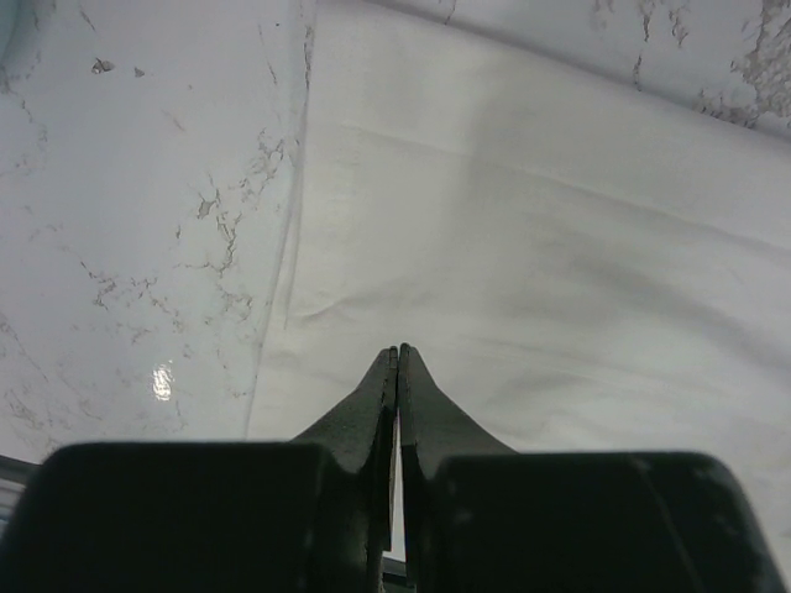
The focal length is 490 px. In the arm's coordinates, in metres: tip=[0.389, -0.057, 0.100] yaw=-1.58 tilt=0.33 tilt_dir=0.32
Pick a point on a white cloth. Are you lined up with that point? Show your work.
White cloth: pixel (572, 237)
Where the gripper would land: (419, 236)
Offset right in the picture ≈ 0.068 m
Offset up in the picture ≈ 0.003 m
Picture right, in the arm's axes = (cos(yaw), sin(yaw)) = (cos(-1.58), sin(-1.58)) = (-0.009, -1.000)
Picture up, in the arm's axes = (-sin(yaw), cos(yaw)) = (1.000, -0.009)
Move = offset right · picture right + offset up · picture up = 0.068 · (-0.009, -1.000) + 0.003 · (1.000, -0.009) = (0.002, -0.068) m
Target = tip + move = (0.389, -0.057) + (0.002, -0.068) = (0.391, -0.125) m
Length of the move = √(0.002² + (-0.068)²) = 0.068 m
Lined up (within 0.02 m)? 0.068 ≥ 0.02, so no
